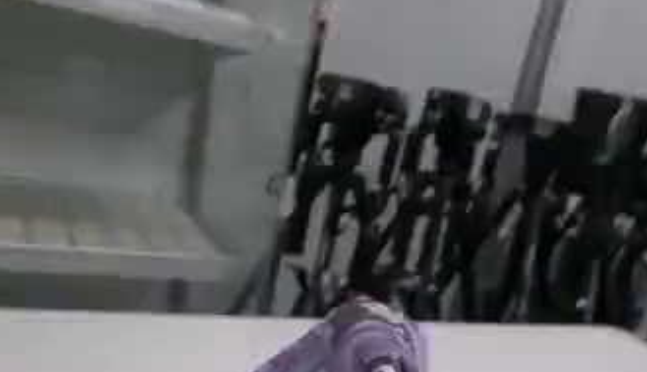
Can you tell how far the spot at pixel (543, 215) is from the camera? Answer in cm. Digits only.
156
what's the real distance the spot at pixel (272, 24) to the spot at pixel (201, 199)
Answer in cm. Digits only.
46
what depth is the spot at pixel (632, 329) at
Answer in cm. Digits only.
157
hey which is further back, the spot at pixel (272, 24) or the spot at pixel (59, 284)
spot at pixel (59, 284)
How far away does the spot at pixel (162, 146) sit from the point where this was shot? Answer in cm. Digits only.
133
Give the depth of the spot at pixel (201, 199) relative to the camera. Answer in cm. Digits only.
137
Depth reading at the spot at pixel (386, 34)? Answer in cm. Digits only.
175
